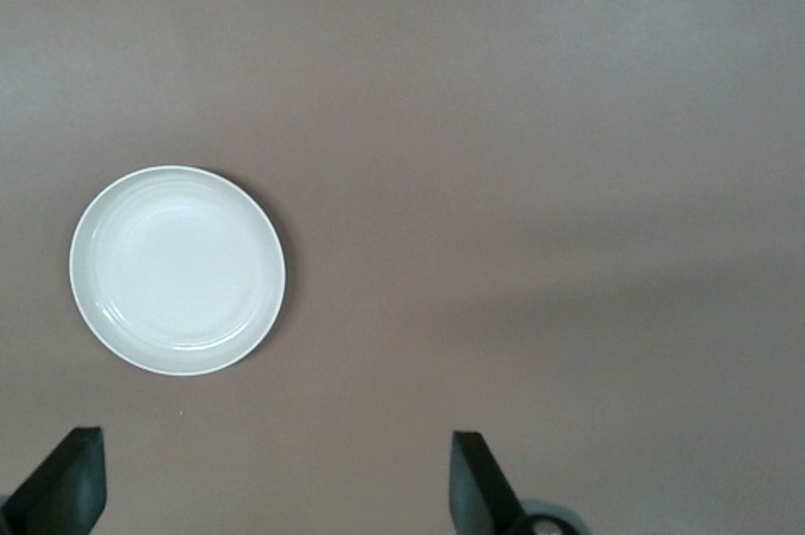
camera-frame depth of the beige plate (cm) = 55.6
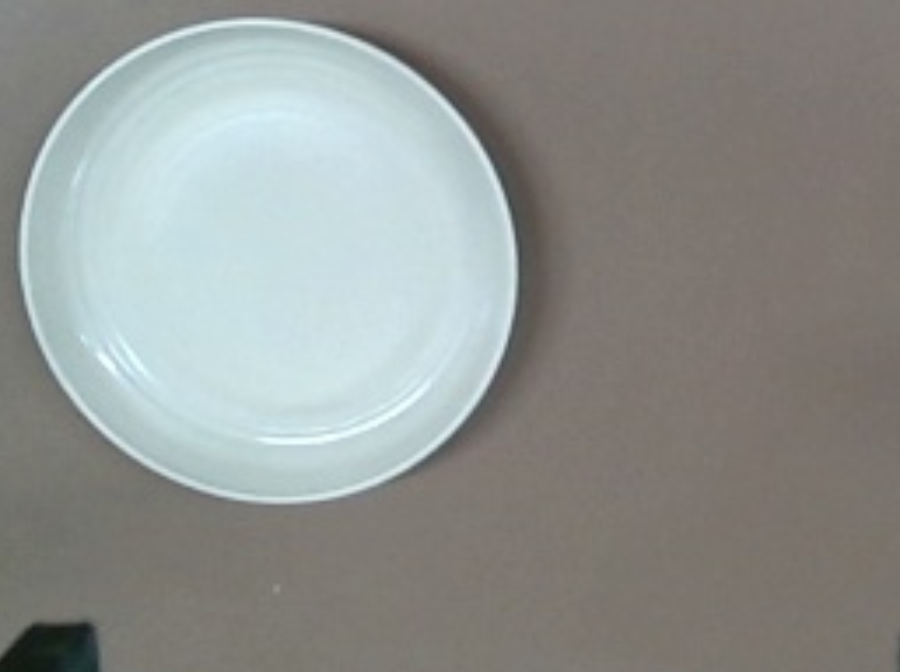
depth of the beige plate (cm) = 55.4
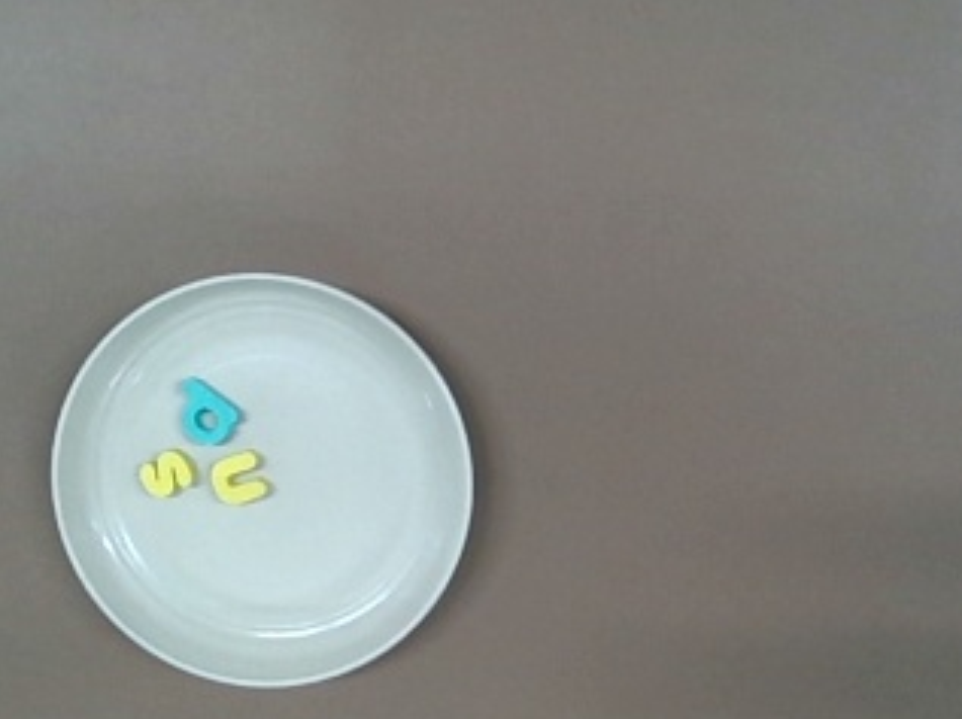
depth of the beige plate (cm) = 57.2
